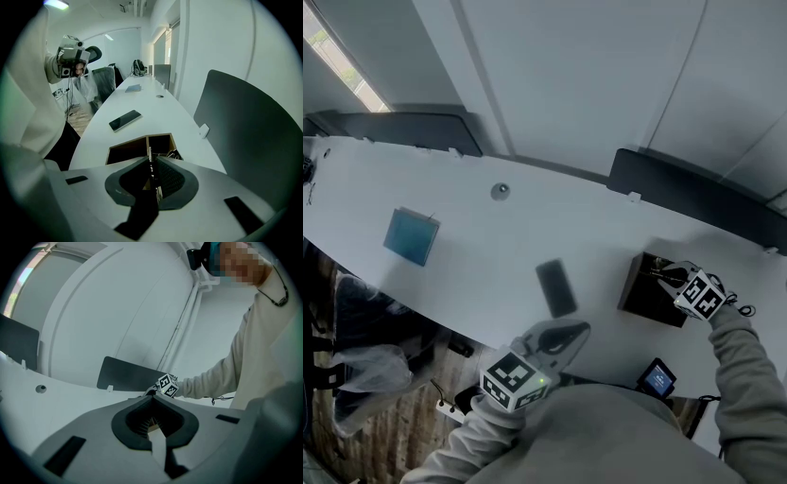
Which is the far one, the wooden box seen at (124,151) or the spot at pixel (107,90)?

the spot at pixel (107,90)

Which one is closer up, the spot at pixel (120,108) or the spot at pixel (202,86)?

the spot at pixel (202,86)

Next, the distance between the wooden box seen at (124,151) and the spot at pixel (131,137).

11.0 cm

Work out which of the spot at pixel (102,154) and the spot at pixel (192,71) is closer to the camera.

the spot at pixel (102,154)

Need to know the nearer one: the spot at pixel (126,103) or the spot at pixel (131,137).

the spot at pixel (131,137)

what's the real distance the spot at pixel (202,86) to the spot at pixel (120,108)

54.6 cm

